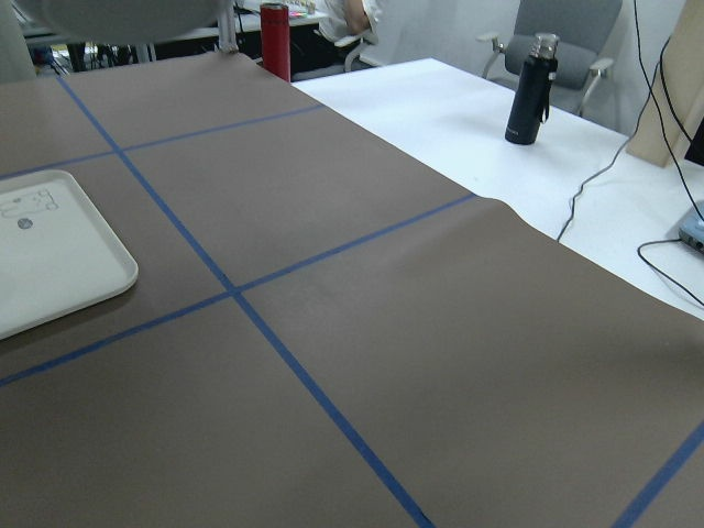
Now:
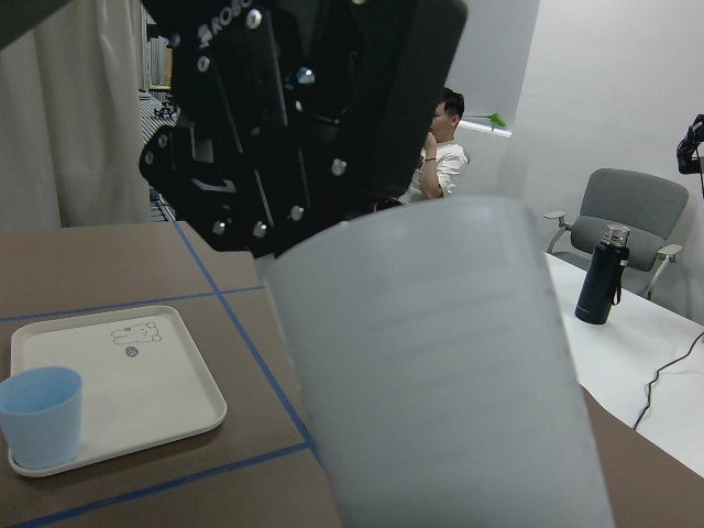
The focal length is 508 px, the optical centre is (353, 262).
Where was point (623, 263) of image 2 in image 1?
[551, 76]
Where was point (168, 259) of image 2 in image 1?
[56, 119]
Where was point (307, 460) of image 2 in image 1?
[230, 308]
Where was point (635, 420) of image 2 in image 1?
[558, 233]
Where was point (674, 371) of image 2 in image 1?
[598, 183]
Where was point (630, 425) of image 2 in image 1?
[553, 237]
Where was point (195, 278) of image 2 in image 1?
[89, 138]
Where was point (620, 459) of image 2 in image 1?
[540, 267]
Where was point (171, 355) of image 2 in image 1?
[71, 222]
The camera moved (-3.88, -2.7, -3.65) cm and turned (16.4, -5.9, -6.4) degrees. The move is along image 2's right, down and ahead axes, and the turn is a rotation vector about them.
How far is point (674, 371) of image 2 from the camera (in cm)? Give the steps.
In image 1: (598, 183)
Lens distortion: small
Corrected for the turn = (598, 183) rotated by (-16.4, 5.9, 6.4) degrees = (667, 362)
Shift in y = 362 − 371 = -9 px, too small to triangulate
Depth by eye ≈ 101.7 cm
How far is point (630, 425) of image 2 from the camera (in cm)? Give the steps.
In image 1: (553, 237)
Lens distortion: small
Corrected for the turn = (553, 237) rotated by (-16.4, 5.9, 6.4) degrees = (618, 415)
Shift in x = 618 − 630 = -12 px
Pixels from centre = 618 − 353 = 265 px
Depth = (focal length × move right − pixels from centre × move ahead) / shift = (508 × (-3.88) − 265 × (-3.65)) / (-12) = (-1971.04 − (-967.25)) / (-12) = -1003.79 / (-12) = 83.6 cm
